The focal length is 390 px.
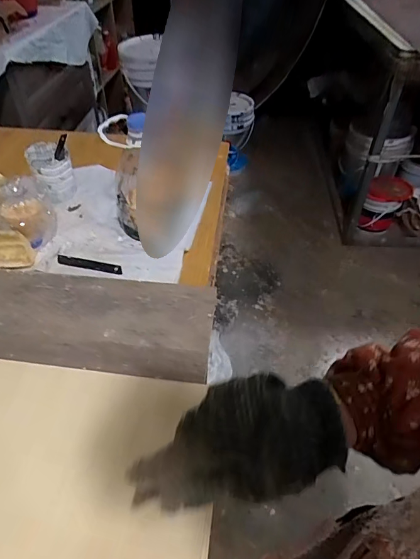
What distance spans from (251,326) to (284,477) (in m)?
1.268

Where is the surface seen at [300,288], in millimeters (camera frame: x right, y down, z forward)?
(390, 39, 1694)

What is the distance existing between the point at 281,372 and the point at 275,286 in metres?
0.428

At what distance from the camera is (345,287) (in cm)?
170.8

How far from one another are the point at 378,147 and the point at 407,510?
5.096 feet

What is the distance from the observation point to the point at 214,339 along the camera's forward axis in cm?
142.0

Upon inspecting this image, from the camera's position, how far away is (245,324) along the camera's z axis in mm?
1516

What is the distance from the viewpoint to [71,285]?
0.505 m

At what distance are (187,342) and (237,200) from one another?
5.479ft

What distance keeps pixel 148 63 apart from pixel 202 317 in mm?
1282

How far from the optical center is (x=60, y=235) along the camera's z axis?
0.580 metres

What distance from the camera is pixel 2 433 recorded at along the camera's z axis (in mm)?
350

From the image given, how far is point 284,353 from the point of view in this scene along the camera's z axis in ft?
4.673

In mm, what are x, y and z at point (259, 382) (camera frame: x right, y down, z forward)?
(36, 74, 283)

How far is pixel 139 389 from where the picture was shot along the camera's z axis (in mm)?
369

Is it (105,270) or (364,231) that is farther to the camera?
(364,231)

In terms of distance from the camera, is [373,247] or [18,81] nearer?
[18,81]

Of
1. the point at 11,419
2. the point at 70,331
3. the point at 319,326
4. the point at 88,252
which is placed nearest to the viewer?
the point at 11,419

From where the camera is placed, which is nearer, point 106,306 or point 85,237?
point 106,306

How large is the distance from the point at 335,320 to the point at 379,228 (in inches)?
21.37

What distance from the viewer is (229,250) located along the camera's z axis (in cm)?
179.2

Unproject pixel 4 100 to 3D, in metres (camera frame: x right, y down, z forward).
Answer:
(-0.619, -0.539, 1.188)

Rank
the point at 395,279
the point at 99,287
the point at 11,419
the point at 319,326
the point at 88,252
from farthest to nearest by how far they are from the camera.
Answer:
1. the point at 395,279
2. the point at 319,326
3. the point at 88,252
4. the point at 99,287
5. the point at 11,419
